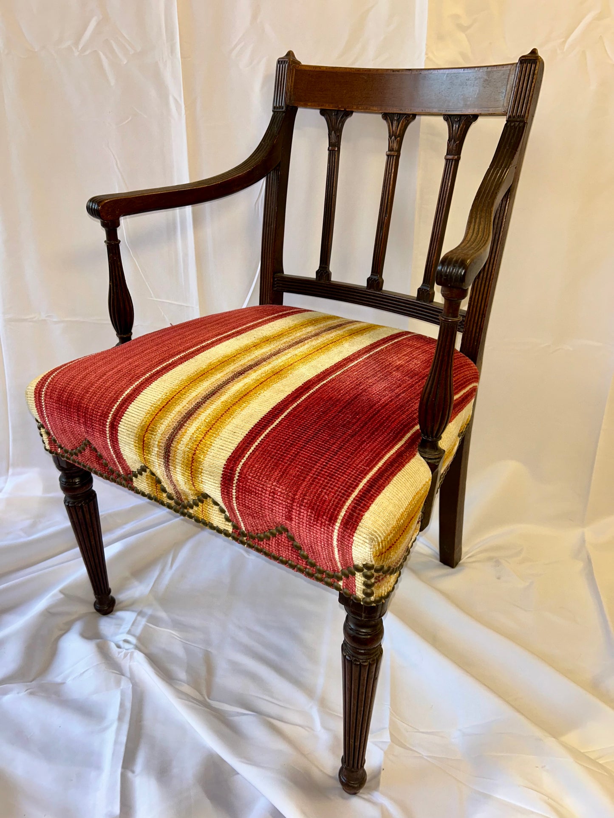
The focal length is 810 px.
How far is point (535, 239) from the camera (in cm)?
141.3
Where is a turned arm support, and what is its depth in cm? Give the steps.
Position in the image: (178, 199)
Endpoints: (110, 268), (293, 112)
Size in pixels = sqrt((293 - 110)^2 + (268 - 112)^2) = 240 px
True size: about 36.3 cm
Distance = focal length * true size / size in pixels = 810 * 36.3 / 240 = 122.5 cm
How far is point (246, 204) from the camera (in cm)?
147.7
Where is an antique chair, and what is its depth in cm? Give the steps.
Position in the image: (308, 376)
Endpoints: (107, 611), (445, 73)
Size in pixels = sqrt((445 - 107)^2 + (611 - 73)^2) = 635 px
True size: about 80.6 cm
Distance = focal length * true size / size in pixels = 810 * 80.6 / 635 = 102.8 cm
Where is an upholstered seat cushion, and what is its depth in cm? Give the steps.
Position in the image: (266, 434)
Endpoints: (30, 384), (446, 459)
Size in pixels = sqrt((446 - 30)^2 + (459 - 384)^2) = 423 px
True size: about 51.4 cm
Distance = focal length * true size / size in pixels = 810 * 51.4 / 423 = 98.4 cm
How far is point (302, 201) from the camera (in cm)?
146.9
